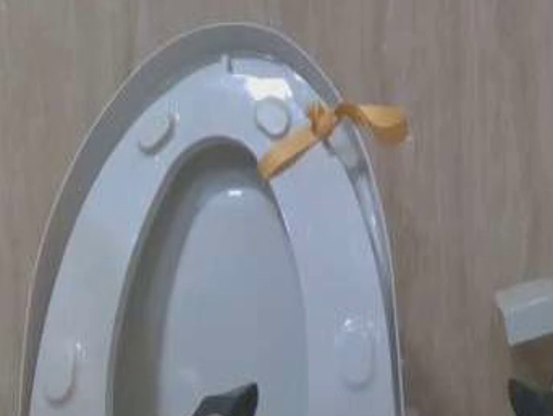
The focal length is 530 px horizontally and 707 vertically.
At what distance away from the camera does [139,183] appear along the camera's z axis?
602 mm

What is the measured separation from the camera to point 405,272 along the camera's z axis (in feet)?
2.747

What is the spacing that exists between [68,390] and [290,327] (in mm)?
226

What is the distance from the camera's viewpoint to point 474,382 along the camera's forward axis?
81.3cm

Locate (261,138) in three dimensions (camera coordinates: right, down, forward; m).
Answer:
(-0.013, -0.056, 0.575)

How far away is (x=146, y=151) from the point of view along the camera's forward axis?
608mm

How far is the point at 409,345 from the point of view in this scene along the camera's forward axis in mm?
836

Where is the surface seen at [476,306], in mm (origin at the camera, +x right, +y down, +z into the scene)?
(327, 120, 815)

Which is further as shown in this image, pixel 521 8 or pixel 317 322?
pixel 521 8

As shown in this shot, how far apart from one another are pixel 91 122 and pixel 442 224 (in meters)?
0.596

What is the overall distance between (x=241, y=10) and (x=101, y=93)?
0.848 ft

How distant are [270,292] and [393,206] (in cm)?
32.9

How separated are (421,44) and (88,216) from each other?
52.5 cm

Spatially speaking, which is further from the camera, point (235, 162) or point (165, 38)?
point (165, 38)

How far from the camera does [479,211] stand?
2.667 feet

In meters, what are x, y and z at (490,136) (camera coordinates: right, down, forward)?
(0.346, -0.088, 0.806)

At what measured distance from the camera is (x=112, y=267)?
0.586 m

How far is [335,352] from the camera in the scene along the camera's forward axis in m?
0.495

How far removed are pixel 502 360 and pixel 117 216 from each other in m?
0.599

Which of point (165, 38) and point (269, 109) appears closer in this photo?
point (269, 109)

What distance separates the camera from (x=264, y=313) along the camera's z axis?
0.586 m
